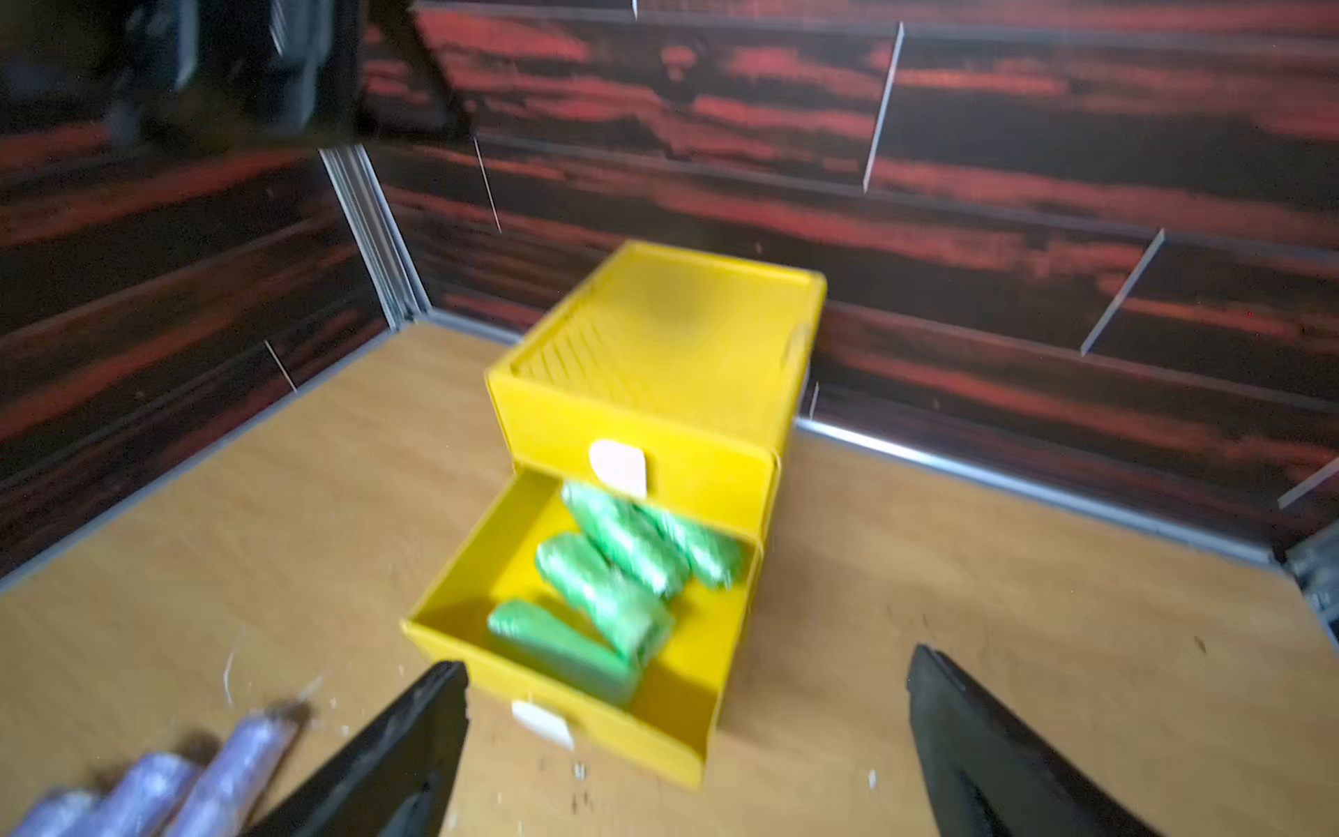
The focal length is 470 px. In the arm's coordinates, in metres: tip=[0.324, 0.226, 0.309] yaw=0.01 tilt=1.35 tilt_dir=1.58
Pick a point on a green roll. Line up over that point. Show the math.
Green roll: at (630, 617)
Going straight down, the gripper lands: below the picture
Offset right in the picture ≈ -0.030 m
Offset up in the picture ≈ 0.110 m
Picture right, in the arm's axes = (cos(yaw), sin(yaw)) = (cos(0.01), sin(0.01)) = (1.000, 0.010)
Picture up, in the arm's axes = (-sin(yaw), cos(yaw)) = (-0.010, 1.000)
Move = offset right × picture right + offset up × picture up = -0.030 × (1.000, 0.010) + 0.110 × (-0.010, 1.000) = (-0.031, 0.110) m
Goal = tip + move = (0.324, 0.226) + (-0.031, 0.110) = (0.293, 0.336) m
Length of the move = √((-0.031)² + 0.110²) = 0.114 m
Lined up to begin with (within 0.02 m)? 0.114 ≥ 0.02, so no
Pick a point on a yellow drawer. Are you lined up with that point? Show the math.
Yellow drawer: at (662, 364)
Going straight down, the gripper lands: below the picture
Offset right in the picture ≈ -0.011 m
Offset up in the picture ≈ 0.210 m
Picture right, in the arm's axes = (cos(yaw), sin(yaw)) = (cos(0.01), sin(0.01)) = (1.000, 0.010)
Picture up, in the arm's axes = (-sin(yaw), cos(yaw)) = (-0.010, 1.000)
Move = offset right × picture right + offset up × picture up = -0.011 × (1.000, 0.010) + 0.210 × (-0.010, 1.000) = (-0.013, 0.210) m
Goal = tip + move = (0.324, 0.226) + (-0.013, 0.210) = (0.311, 0.436) m
Length of the move = √((-0.013)² + 0.210²) = 0.210 m
Lined up (within 0.02 m)? 0.210 ≥ 0.02, so no
